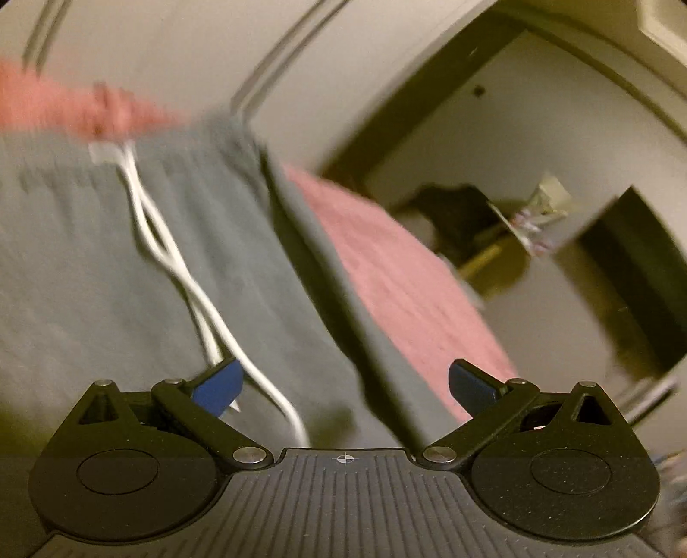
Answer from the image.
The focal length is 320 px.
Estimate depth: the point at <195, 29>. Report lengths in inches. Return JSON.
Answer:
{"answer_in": 29.3}
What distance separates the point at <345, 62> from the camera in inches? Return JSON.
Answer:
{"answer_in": 42.8}
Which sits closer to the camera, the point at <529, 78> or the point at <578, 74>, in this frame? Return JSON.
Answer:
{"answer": "point at <578, 74>"}
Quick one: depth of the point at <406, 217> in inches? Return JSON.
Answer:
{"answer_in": 80.3}
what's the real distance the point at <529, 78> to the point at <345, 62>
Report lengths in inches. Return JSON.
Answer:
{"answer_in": 74.1}
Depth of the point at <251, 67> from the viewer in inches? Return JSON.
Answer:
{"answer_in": 37.8}
